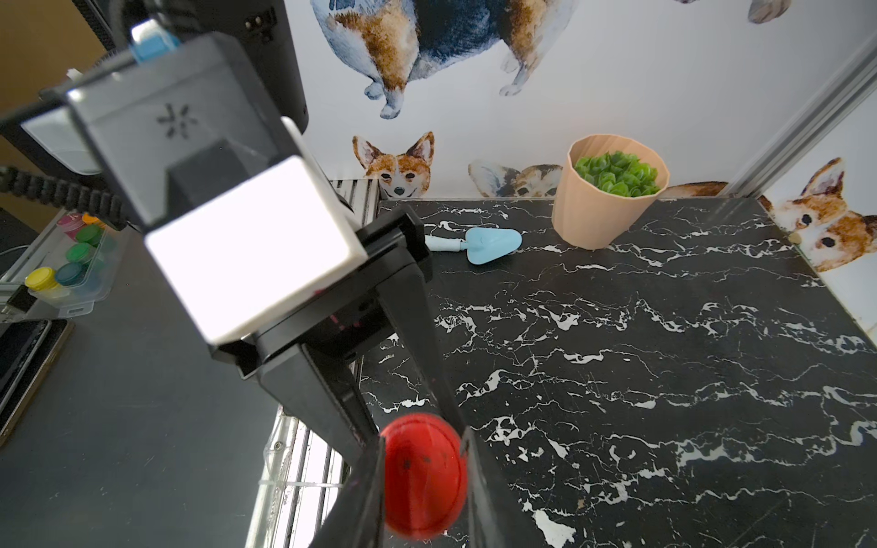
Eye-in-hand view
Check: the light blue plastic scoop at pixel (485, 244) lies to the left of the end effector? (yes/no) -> No.
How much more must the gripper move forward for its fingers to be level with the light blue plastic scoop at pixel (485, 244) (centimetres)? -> Roughly 40.6 cm.
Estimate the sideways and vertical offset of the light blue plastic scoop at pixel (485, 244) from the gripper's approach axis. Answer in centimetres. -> Right 9.3 cm, down 9.0 cm.
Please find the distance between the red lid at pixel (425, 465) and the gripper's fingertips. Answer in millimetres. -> Roughly 3 mm.
